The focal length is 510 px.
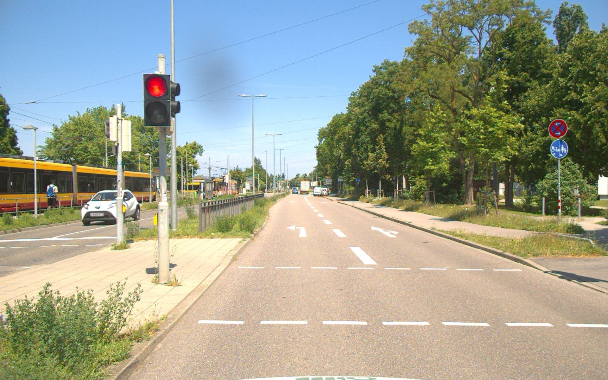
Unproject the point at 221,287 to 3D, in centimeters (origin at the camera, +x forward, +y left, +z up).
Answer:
(782, 134, -146)

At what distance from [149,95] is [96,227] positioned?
1554 cm

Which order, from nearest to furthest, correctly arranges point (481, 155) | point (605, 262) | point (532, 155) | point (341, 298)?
point (341, 298), point (605, 262), point (481, 155), point (532, 155)

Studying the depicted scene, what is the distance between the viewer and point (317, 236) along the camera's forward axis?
1637 centimetres

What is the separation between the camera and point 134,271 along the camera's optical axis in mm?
8740

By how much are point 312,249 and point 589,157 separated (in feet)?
73.0

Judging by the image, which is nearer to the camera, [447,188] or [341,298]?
[341,298]

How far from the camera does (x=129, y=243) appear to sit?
1375cm

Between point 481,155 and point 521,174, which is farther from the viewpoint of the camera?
point 521,174

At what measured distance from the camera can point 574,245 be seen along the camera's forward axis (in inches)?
446

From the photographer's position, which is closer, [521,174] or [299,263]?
[299,263]

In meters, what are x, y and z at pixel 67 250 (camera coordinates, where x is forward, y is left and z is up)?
(13.30, 6.29, -1.58)

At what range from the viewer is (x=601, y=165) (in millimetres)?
29293

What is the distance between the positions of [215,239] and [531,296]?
29.2 ft

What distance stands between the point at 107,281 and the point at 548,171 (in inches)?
1140

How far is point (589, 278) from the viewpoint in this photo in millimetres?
8720

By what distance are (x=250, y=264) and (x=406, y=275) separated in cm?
306

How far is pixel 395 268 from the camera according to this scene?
385 inches

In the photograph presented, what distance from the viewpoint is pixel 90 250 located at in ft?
43.5

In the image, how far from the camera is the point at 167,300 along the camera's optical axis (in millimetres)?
6676

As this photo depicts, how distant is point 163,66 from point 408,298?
484 centimetres

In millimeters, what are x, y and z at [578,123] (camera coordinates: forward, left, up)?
(28181, -14830, 3303)

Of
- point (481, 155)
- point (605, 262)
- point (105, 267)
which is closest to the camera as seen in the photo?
point (105, 267)
